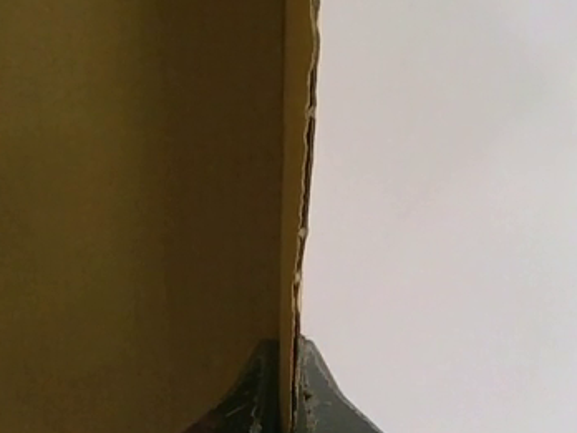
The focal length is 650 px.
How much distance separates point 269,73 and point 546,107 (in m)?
0.496

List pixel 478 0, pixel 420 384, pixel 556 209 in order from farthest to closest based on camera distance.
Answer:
pixel 420 384 > pixel 556 209 > pixel 478 0

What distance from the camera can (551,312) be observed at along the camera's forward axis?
63.9cm

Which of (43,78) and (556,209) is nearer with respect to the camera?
(43,78)

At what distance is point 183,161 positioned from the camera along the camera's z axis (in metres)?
0.149

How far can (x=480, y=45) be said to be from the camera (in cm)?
56.5

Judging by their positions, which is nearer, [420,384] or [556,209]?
[556,209]

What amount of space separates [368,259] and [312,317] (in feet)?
0.286

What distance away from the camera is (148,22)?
0.146 meters

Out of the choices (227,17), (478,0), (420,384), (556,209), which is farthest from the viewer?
(420,384)

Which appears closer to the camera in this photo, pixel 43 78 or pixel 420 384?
pixel 43 78

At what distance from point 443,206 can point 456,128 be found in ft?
0.243

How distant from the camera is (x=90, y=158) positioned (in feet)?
0.499

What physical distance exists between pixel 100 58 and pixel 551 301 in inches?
23.06

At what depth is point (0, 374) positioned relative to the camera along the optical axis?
15.8cm

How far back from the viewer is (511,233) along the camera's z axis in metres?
0.616

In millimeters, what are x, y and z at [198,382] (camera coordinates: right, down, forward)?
(-22, 40, 155)

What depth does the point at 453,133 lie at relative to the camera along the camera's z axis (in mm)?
591

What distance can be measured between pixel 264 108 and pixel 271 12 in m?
0.020

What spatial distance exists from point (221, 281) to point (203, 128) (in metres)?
0.035

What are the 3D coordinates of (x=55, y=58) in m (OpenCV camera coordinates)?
(-0.052, -0.035, 0.149)

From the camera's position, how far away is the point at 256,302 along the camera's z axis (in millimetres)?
149

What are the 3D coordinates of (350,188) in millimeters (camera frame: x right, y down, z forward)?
(59, -26, 619)
